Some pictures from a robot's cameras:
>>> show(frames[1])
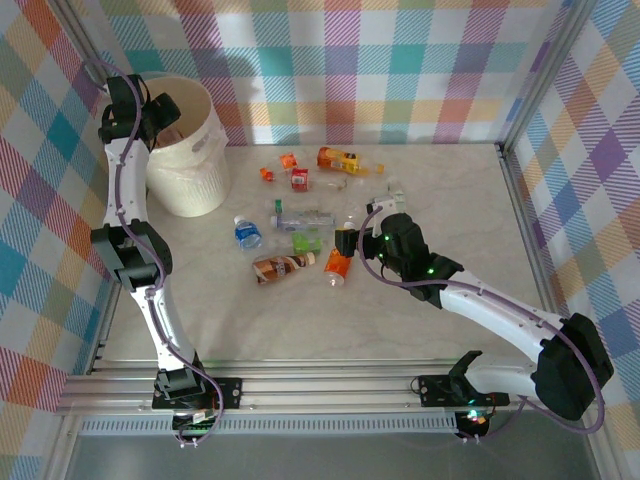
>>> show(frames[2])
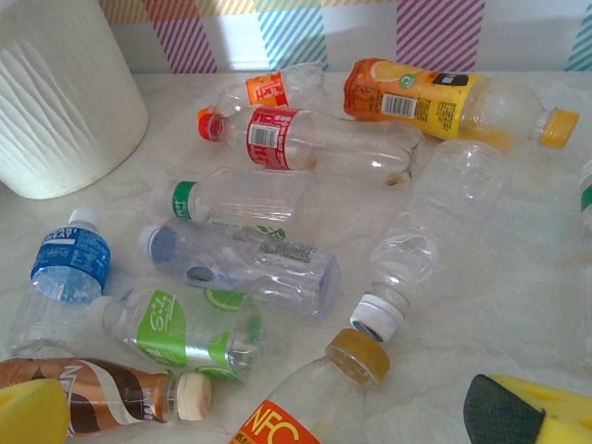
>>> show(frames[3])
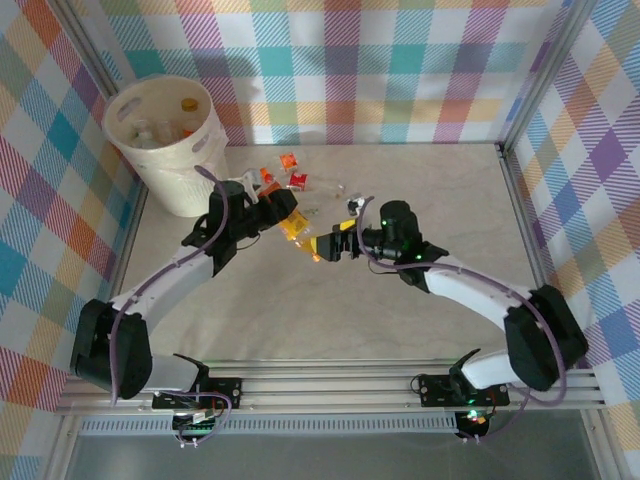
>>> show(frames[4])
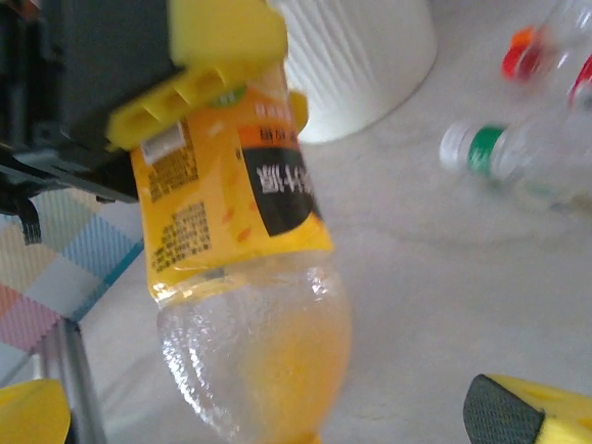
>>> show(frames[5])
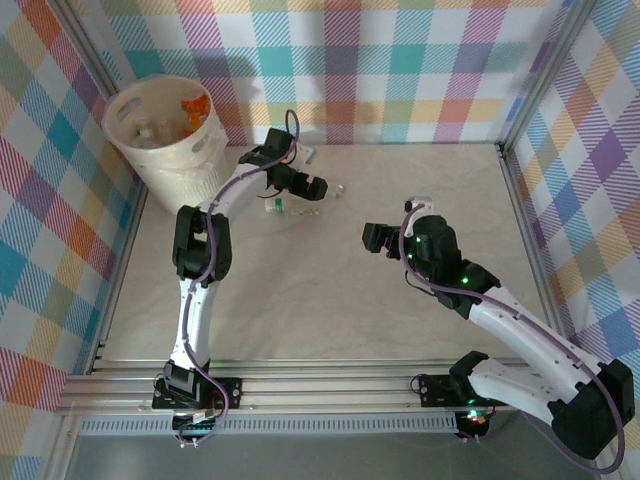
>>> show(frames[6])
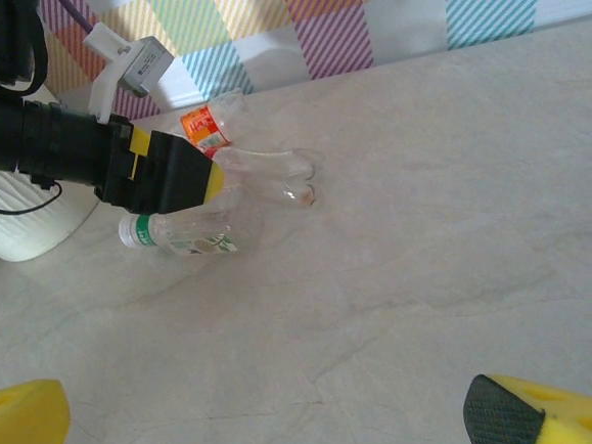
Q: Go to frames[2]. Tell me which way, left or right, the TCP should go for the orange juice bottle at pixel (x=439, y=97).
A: Right.
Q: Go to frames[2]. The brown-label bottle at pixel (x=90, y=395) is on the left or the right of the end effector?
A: Left.
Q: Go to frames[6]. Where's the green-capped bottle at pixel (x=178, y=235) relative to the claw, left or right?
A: Left.
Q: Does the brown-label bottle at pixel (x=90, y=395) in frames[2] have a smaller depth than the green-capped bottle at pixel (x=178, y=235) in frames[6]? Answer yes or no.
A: Yes.
